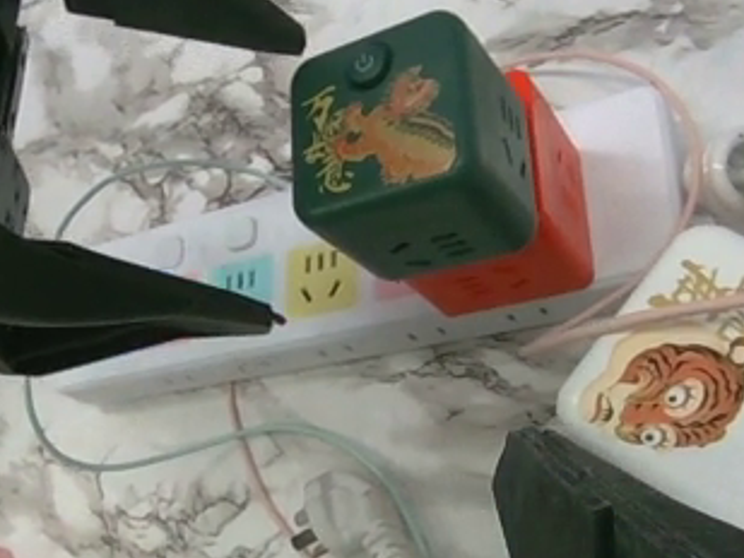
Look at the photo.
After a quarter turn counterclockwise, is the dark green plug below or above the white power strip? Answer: Above
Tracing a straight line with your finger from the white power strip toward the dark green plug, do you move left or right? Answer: Right
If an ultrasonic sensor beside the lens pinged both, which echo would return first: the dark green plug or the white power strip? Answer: The dark green plug
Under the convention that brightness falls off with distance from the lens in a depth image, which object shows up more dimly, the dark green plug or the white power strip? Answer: The white power strip
